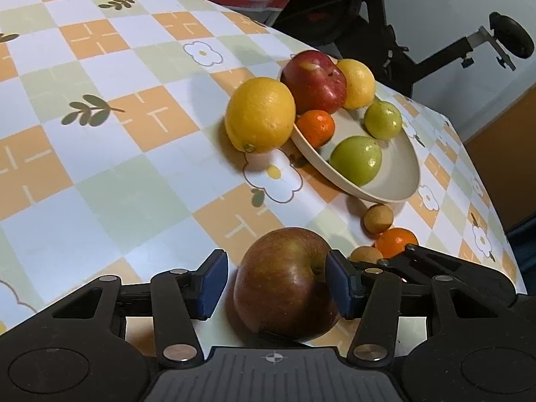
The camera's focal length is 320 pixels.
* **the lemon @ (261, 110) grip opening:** 0.052 m
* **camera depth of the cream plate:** 0.348 m
